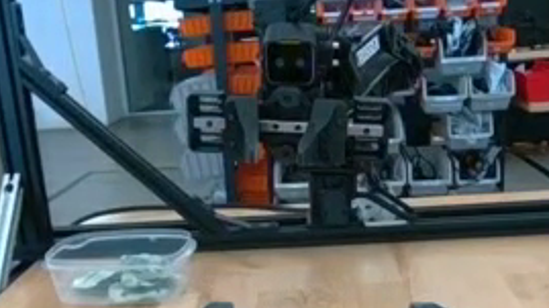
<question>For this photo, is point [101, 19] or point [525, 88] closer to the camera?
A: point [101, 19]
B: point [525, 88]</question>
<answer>B</answer>
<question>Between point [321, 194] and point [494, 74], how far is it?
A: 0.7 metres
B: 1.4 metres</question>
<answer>B</answer>
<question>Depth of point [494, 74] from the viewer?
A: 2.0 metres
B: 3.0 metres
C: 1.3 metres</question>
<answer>A</answer>
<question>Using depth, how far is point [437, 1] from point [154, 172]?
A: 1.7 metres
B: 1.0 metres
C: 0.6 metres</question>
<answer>A</answer>
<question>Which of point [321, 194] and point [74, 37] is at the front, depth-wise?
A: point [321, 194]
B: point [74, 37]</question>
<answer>A</answer>
